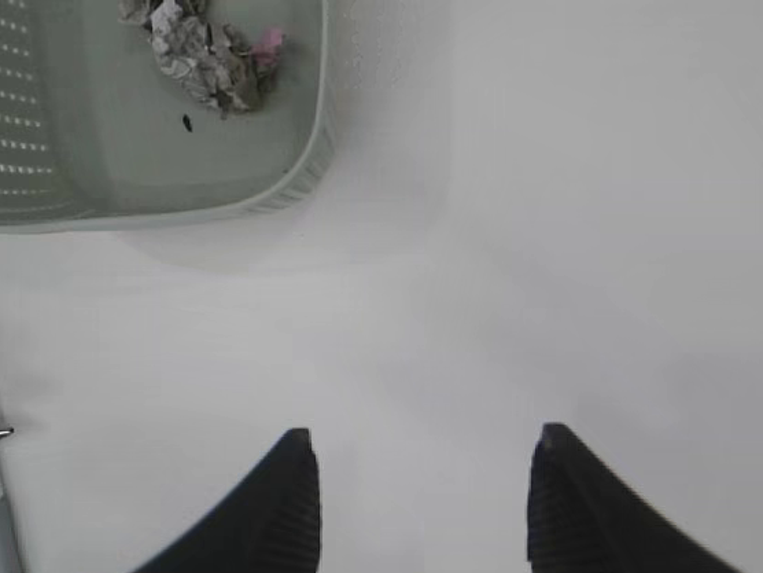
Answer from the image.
- I want to point straight at the grey pen at x=2, y=546. In my camera view, up or down?
- Needs to go down.
- Left of the end effector or right of it, where's the grey pen at x=2, y=546?
- Hmm, left.
- What forward distance along the approach axis separates the fingertips from the grey pen at x=2, y=546 (centimetres)?
- Approximately 13.7 cm.
